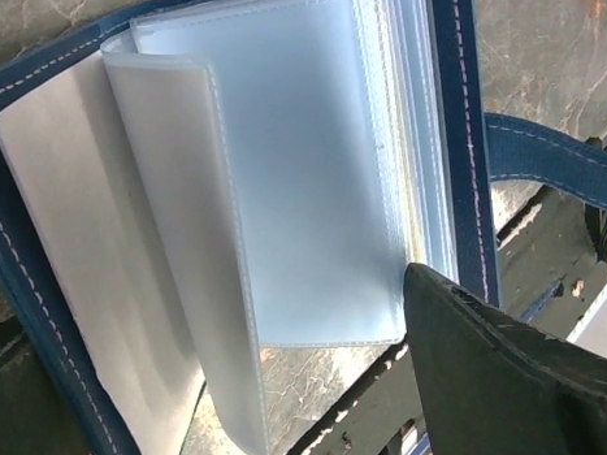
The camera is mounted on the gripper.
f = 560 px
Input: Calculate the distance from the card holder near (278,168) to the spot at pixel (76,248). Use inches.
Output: 2.0 inches
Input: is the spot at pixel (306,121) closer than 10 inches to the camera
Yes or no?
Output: yes
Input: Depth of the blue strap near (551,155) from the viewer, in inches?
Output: 5.0 inches
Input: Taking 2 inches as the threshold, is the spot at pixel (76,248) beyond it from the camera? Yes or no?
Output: yes
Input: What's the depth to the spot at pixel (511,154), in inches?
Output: 5.1 inches
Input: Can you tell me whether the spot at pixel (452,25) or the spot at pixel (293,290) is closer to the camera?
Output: the spot at pixel (452,25)
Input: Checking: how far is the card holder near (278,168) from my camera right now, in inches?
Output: 5.1 inches
